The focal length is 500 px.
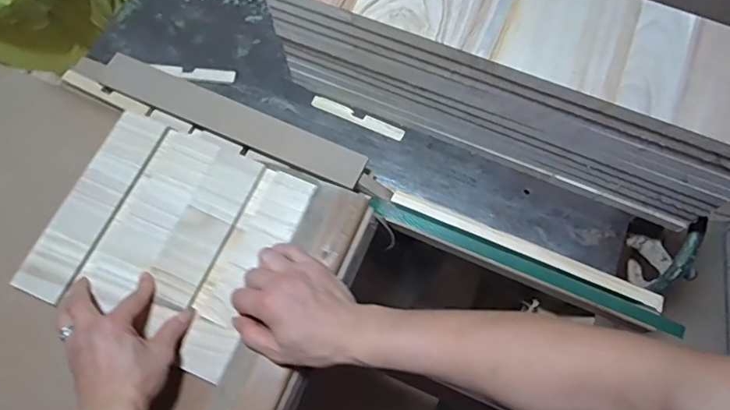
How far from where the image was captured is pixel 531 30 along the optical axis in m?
0.522

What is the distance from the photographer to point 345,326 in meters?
0.473

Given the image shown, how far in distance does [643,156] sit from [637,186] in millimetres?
70

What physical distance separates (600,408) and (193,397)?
41.6 centimetres

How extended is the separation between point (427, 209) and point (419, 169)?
8.5cm

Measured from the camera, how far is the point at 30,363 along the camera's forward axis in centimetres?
58.6

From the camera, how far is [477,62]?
517 millimetres

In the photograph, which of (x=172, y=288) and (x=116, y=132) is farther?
(x=116, y=132)

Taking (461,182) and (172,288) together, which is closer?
(172,288)

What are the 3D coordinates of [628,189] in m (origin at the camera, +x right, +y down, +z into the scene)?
(0.330, -0.019, 0.630)

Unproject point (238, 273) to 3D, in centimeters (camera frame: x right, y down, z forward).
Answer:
(-14.7, 7.9, 58.4)

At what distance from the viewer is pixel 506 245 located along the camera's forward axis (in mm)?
604

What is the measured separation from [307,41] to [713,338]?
1.589 metres

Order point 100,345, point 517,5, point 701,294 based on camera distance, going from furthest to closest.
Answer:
1. point 701,294
2. point 517,5
3. point 100,345

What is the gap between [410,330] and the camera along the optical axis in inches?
18.02

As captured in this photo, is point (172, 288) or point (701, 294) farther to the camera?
point (701, 294)

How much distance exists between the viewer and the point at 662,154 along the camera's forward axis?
1.768ft

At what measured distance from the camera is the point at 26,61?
1.091m

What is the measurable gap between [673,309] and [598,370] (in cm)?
165.4

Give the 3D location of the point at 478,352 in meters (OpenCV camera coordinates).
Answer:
(0.097, 0.126, 0.427)

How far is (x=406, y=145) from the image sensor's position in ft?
2.305

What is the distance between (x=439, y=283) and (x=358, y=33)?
67.8 cm

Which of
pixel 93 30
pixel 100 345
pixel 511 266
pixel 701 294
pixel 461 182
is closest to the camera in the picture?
pixel 100 345
